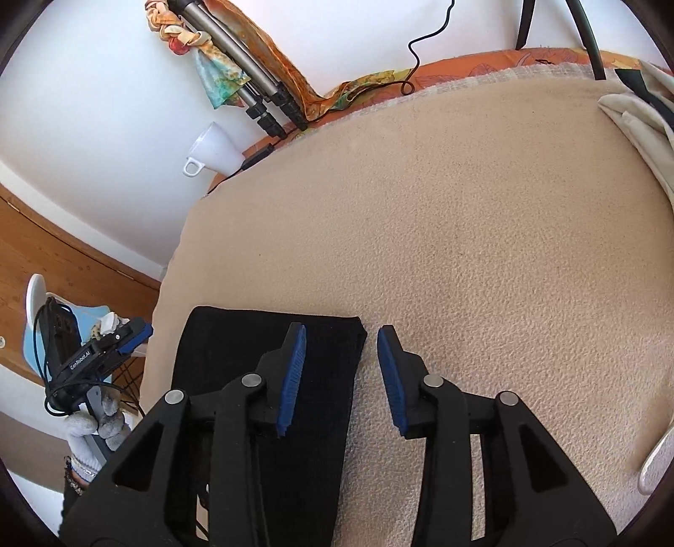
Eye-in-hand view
Q: Is the spot at pixel (231, 372) or the spot at pixel (494, 359) the nearer one?
A: the spot at pixel (231, 372)
B: the spot at pixel (494, 359)
A: B
Q: Give me the depth of the spot at pixel (247, 306).
A: 0.236 m
B: 0.149 m
A: A
Q: Which one is more distant from the lens: the spot at pixel (532, 175) or the spot at pixel (125, 296)?
A: the spot at pixel (532, 175)
B: the spot at pixel (125, 296)
A: B
Q: Which of the spot at pixel (514, 318) or the spot at pixel (414, 248) is the shorter distance from the camera?
A: the spot at pixel (414, 248)
B: the spot at pixel (514, 318)
A: B
Q: How far apart are the spot at pixel (532, 175) and the spot at pixel (514, 318) in real space, point to point?
A: 0.035 m
B: 0.058 m
C: 0.098 m
A: C
Q: Let me check the distance from the spot at pixel (414, 248) to the spot at pixel (247, 306).
A: 0.161 m
B: 0.237 m
A: A
Q: How far apart, point to point, are the spot at pixel (231, 372) and the spot at pixel (494, 359)?
A: 1.652 m
B: 0.819 m
C: 0.201 m
D: 0.406 m
A: C
